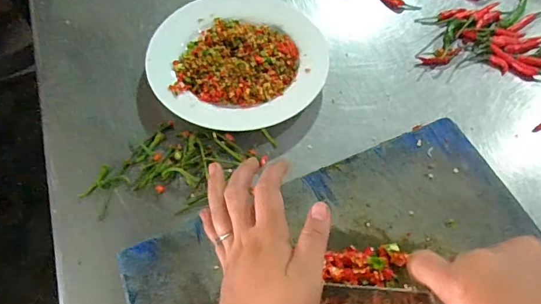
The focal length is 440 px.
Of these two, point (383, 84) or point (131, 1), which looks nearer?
point (383, 84)

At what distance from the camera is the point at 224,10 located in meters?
0.53

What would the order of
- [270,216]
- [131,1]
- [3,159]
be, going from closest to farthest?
[270,216], [131,1], [3,159]

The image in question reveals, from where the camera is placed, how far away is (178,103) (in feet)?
1.50

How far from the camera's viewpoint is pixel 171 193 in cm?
42.0

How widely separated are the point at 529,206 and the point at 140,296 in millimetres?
366

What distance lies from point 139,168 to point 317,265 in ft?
0.77

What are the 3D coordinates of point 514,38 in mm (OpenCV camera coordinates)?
(289, -135, 513)

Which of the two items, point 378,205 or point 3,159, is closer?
point 378,205

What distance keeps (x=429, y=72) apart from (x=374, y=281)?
10.44 inches

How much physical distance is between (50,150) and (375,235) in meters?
0.34

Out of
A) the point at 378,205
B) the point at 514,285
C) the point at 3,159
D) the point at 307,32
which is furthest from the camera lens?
the point at 3,159

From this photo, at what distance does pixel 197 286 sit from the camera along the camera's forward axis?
0.36 m

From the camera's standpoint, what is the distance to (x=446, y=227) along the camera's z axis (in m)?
0.39

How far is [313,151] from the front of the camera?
0.45 m

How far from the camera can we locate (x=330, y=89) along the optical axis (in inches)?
19.16

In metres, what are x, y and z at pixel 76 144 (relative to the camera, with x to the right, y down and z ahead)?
(-0.203, -0.008, 0.458)

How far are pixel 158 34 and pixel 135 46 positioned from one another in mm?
48

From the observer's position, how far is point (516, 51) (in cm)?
50.4

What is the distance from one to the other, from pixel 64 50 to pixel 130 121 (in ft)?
0.47

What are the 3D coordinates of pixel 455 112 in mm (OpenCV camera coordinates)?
(202, -43, 474)

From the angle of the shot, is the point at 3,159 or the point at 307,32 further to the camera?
the point at 3,159

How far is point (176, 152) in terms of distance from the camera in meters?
0.44
